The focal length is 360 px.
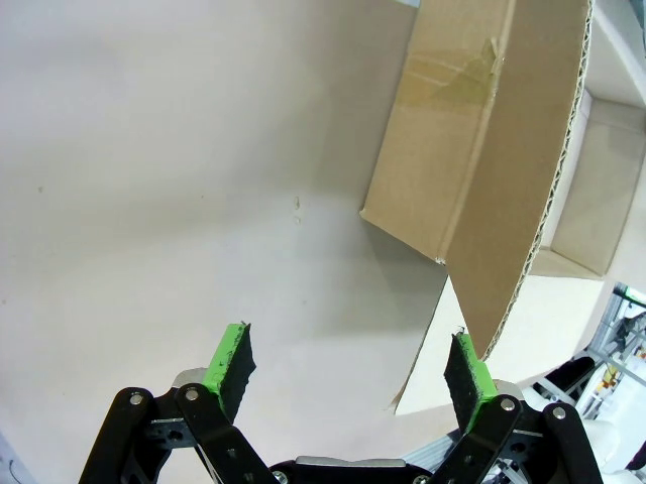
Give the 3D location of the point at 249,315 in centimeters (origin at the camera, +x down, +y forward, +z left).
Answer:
(4.6, 29.3, 6.6)

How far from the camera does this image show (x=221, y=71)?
0.22 metres

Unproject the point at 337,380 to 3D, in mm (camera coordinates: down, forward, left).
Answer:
(127, 369, -8)

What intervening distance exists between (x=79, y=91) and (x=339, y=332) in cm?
30.1

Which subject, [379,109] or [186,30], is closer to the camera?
[186,30]

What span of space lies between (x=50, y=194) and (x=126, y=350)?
0.13 meters

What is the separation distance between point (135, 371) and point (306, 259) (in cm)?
17.1

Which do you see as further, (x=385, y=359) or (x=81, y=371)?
(x=385, y=359)

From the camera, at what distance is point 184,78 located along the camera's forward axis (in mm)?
210

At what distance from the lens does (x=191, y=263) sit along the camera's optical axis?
0.26 metres

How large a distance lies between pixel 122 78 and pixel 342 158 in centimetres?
18.0

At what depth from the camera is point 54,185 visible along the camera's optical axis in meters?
0.19

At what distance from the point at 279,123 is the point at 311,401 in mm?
272

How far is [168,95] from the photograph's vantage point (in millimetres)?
209

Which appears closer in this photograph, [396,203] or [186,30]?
[186,30]

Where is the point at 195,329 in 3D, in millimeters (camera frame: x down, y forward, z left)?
(55, 272, 107)

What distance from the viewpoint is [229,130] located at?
23.8 cm

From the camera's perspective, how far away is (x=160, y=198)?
22.9cm

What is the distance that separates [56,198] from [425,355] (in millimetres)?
412

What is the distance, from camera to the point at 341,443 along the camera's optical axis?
0.41 meters

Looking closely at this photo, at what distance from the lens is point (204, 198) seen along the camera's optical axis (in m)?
0.24
